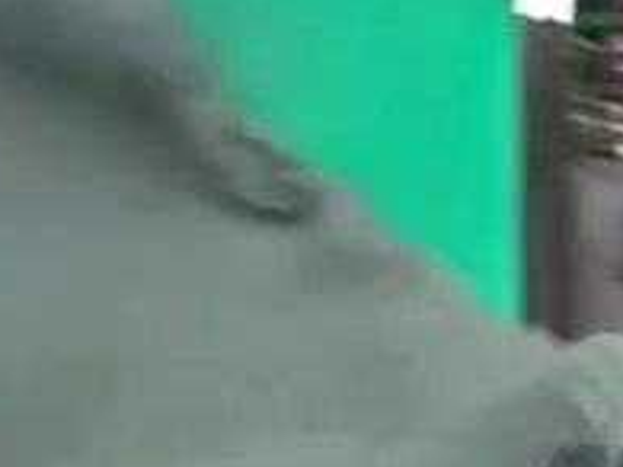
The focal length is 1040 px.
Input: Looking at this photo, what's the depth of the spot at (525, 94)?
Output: Estimated at 0.393 metres.
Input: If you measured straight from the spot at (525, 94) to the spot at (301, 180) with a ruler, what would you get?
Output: That's roughly 0.115 metres.
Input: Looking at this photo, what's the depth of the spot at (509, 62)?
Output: About 0.408 metres.
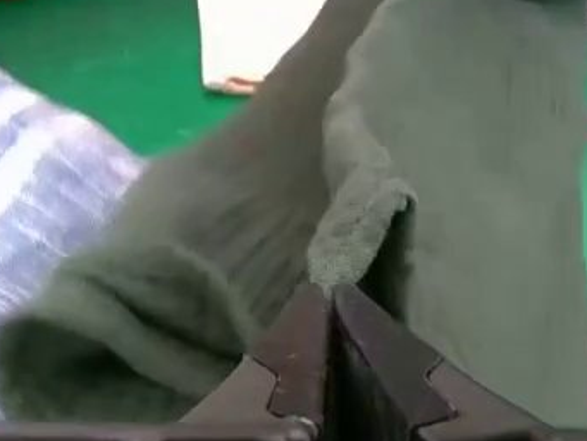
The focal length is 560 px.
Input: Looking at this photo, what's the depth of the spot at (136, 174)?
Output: Estimated at 0.185 metres.
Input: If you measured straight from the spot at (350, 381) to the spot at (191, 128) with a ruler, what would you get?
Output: That's roughly 0.259 metres.
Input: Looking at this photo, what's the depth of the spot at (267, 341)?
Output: About 0.079 metres.
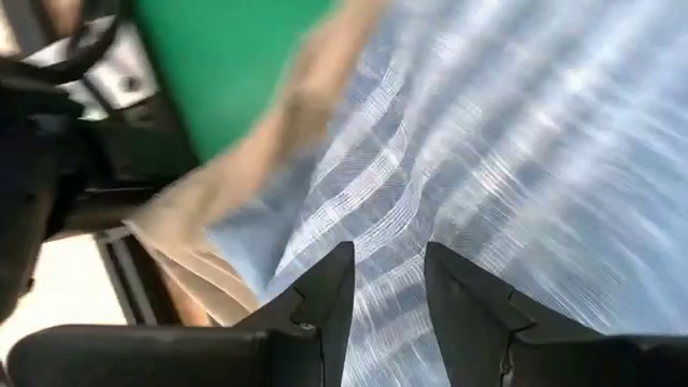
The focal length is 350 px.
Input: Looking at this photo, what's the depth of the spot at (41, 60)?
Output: Estimated at 0.207 metres.
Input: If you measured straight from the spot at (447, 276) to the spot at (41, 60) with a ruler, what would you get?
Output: That's roughly 0.262 metres.
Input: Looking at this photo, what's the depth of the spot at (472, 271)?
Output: About 0.082 metres.
